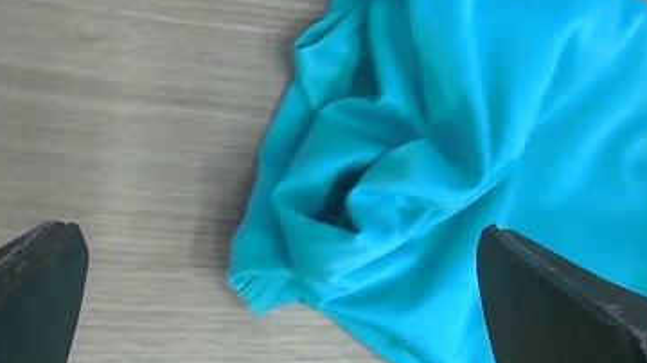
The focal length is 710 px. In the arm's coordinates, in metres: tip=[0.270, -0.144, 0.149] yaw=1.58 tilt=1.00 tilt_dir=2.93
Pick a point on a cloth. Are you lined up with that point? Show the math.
Cloth: pixel (484, 81)
Where the gripper would land if lowered vertically: (172, 232)
Offset right in the image ≈ 0.107 m
Offset up in the image ≈ 0.056 m
Image right, in the arm's axes = (cos(yaw), sin(yaw)) = (cos(1.58), sin(1.58)) = (-0.009, 1.000)
Image up, in the arm's axes = (-sin(yaw), cos(yaw)) = (-1.000, -0.009)
Move = offset right · image right + offset up · image up = 0.107 · (-0.009, 1.000) + 0.056 · (-1.000, -0.009) = (-0.057, 0.106) m
Target = tip + move = (0.270, -0.144) + (-0.057, 0.106) = (0.213, -0.038) m
Distance to move = √((-0.057)² + 0.106²) = 0.120 m
Lined up (within 0.02 m)? 0.120 ≥ 0.02, so no
